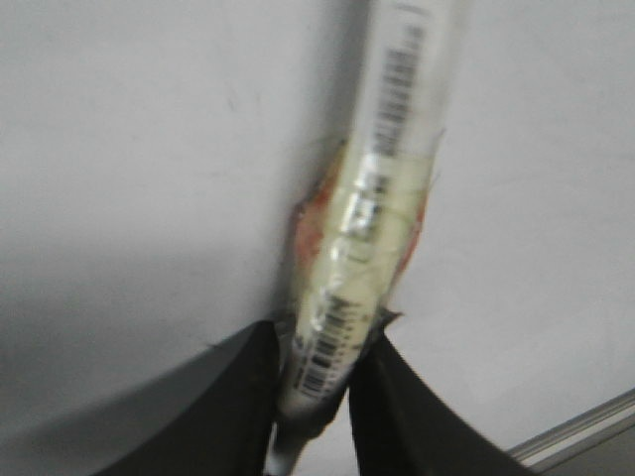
Q: What's the length of the vector from the surface at column 208, row 149 to the surface at column 443, row 226, in metres? No need to be exact.
A: About 0.06m.
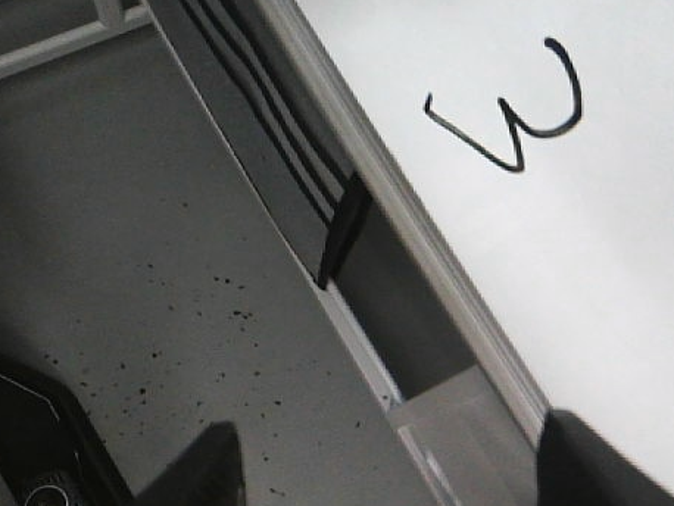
Q: What's the length of the vector from the surface at column 377, row 180 to the surface at column 180, row 358, in metres? No need to be exact.
A: About 0.84m.
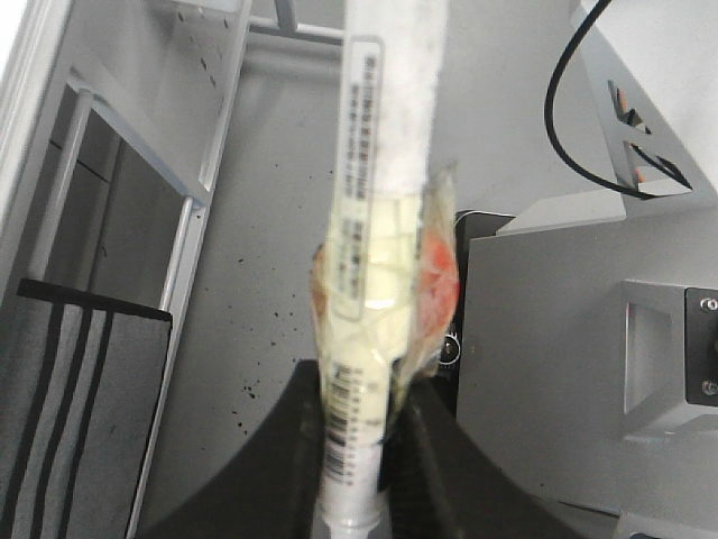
Q: What's the length of the vector from the surface at column 181, row 261 to the surface at column 313, row 230, in metres? No need to be exact.
A: About 0.46m.
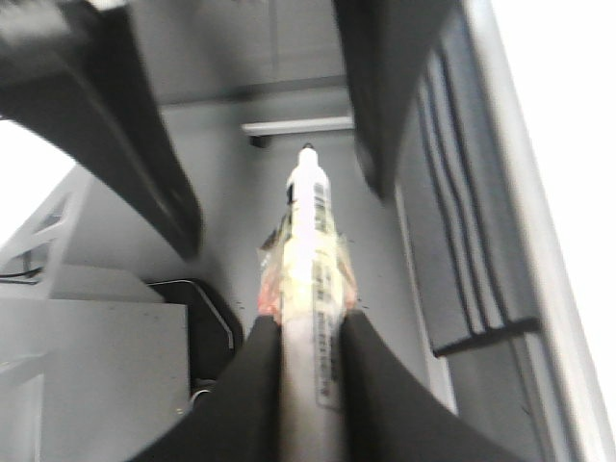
Q: What's the length of the vector from the surface at column 187, row 210 to the surface at column 576, row 217, in metres? No need to be exact.
A: About 0.24m.
